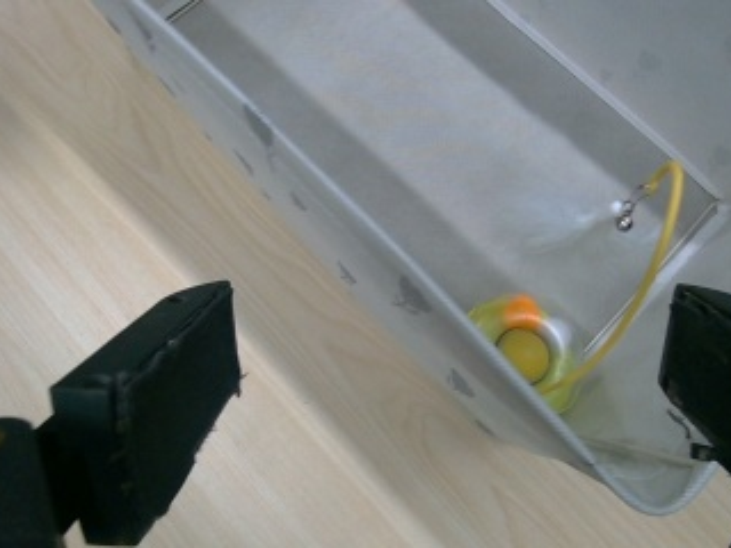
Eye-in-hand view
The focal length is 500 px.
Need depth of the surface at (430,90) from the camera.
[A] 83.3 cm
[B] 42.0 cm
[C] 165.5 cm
B
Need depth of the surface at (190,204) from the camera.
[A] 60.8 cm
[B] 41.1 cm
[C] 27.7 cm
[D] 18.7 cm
B
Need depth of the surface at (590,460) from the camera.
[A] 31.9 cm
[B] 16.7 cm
B
